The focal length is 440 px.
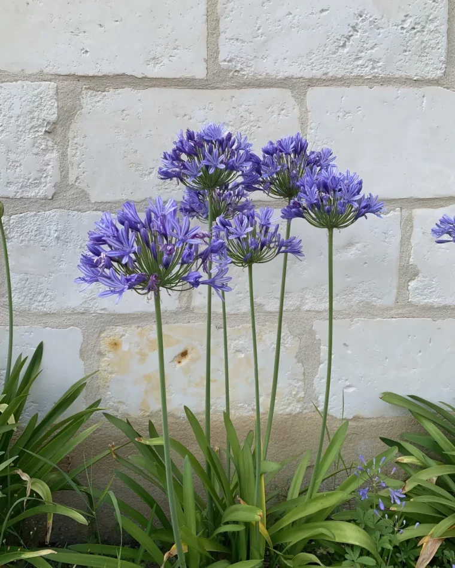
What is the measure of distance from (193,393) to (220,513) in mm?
355

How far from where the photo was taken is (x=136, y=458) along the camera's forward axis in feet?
3.48

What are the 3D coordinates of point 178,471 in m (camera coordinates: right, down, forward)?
(-0.13, 0.50, 1.17)

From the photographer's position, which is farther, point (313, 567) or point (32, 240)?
point (32, 240)

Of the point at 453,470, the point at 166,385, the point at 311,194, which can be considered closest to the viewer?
the point at 311,194

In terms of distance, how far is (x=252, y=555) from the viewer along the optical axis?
3.23 feet

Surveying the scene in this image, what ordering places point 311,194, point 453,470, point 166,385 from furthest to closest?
point 166,385
point 453,470
point 311,194

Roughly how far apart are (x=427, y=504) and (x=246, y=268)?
79cm

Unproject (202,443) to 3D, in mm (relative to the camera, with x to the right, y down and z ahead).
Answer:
(-60, 385, 1068)

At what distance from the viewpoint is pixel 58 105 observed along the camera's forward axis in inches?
49.8

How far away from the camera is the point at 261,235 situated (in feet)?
2.92

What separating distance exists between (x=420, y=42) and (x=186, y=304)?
1021 millimetres

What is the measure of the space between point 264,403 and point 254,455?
195 mm

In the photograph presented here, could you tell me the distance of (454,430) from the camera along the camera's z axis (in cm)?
127

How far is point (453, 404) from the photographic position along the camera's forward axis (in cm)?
139

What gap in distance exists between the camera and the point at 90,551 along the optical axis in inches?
40.1

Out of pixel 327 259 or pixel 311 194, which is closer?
pixel 311 194

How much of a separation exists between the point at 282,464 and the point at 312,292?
0.50m

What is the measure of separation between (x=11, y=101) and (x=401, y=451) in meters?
1.53

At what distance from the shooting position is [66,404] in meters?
1.25

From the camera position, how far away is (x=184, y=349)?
133 centimetres

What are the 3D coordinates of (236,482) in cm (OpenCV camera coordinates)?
(2, 51, 113)

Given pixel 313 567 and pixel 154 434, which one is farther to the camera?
pixel 154 434
